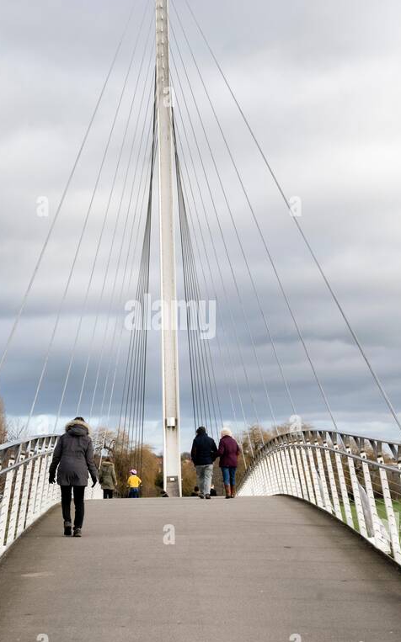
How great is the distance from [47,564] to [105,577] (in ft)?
3.66

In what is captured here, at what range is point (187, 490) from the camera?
259 feet

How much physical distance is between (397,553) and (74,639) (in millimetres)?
4387

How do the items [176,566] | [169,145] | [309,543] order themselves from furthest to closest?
[169,145] → [309,543] → [176,566]

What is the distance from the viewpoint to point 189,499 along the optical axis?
1945cm

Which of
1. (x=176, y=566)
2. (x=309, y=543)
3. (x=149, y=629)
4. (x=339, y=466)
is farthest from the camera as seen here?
(x=339, y=466)

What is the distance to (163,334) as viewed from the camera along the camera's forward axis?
101ft

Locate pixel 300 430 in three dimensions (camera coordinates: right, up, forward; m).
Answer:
(1.64, -1.80, 18.54)

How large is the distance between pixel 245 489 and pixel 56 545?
26224 mm

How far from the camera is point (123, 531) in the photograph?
42.4 ft

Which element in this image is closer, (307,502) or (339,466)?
(339,466)

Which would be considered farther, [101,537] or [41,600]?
[101,537]

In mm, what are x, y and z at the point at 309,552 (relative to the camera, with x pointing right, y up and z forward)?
(1064, -2261, 10983)

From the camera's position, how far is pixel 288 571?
31.7 feet

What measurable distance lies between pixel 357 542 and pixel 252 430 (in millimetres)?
51795

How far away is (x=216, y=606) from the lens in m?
8.06

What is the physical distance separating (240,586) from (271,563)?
1.34 meters

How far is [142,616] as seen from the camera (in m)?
7.74

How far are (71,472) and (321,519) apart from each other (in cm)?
371

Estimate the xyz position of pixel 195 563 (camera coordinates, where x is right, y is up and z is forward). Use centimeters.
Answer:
(-4, -218, 1006)

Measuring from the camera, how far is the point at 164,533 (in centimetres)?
1248

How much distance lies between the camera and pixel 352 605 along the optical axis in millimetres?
8269
